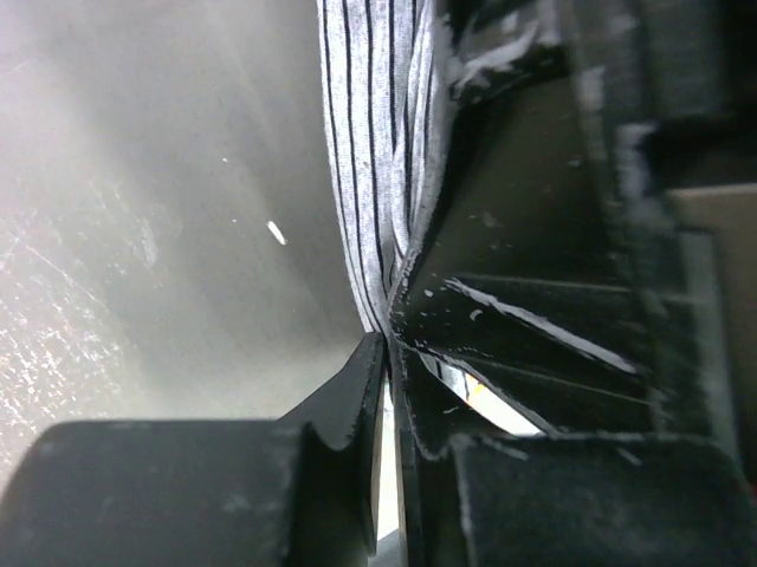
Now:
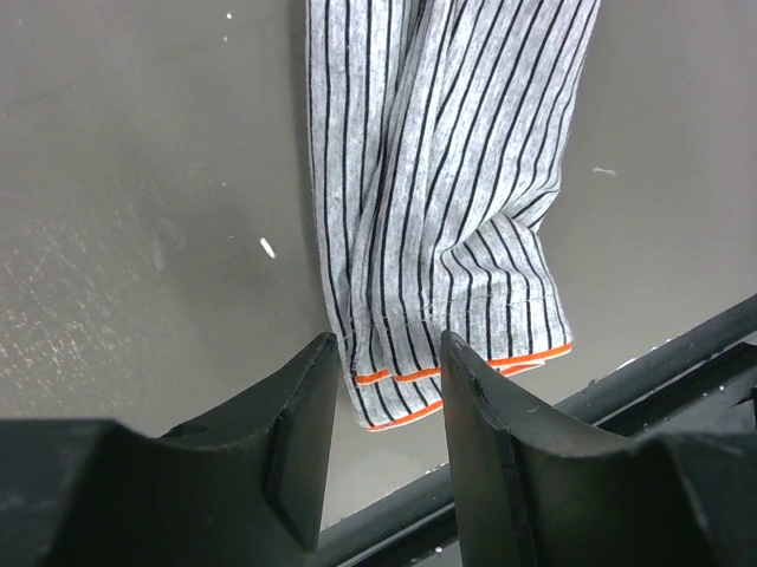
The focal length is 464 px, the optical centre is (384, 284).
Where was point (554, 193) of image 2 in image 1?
hidden
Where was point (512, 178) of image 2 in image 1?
hidden
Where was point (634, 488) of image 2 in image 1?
on the gripper
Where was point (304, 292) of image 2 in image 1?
[319, 283]
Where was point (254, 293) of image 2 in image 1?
[263, 286]
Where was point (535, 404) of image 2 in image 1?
on the gripper
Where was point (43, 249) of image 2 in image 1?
[9, 241]
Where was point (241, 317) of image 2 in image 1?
[249, 314]
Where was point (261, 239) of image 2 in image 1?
[269, 222]
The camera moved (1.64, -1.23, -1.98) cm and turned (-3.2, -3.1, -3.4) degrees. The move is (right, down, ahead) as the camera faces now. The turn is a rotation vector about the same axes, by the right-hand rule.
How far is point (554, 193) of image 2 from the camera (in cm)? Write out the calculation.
Same point in image 1: hidden, so can't triangulate
Estimated depth ≈ 16.7 cm
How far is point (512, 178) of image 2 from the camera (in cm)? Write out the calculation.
Same point in image 1: hidden, so can't triangulate
Estimated depth ≈ 15.3 cm
